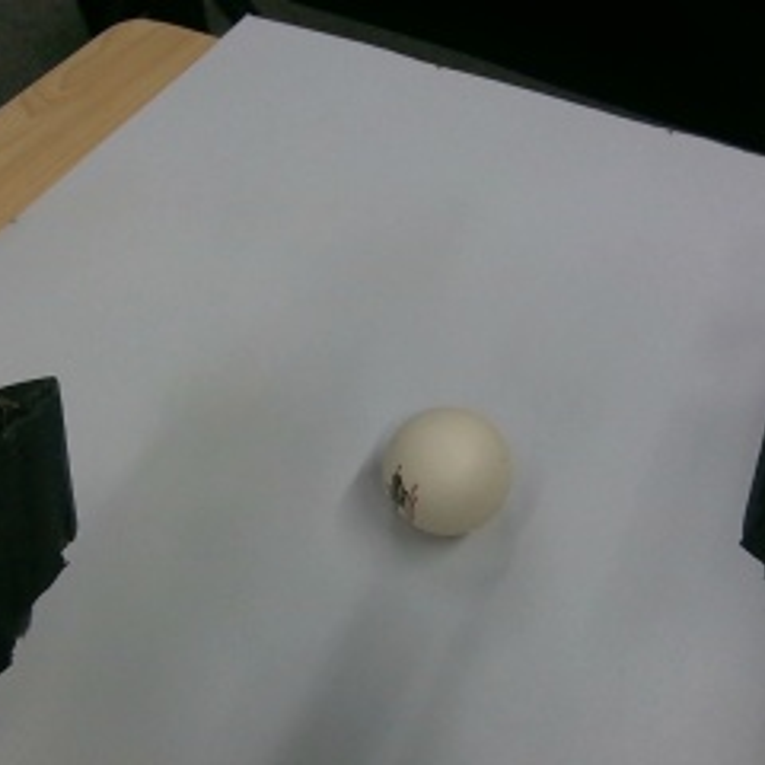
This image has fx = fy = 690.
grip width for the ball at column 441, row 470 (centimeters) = 4.0
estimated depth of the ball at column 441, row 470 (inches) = 8.0
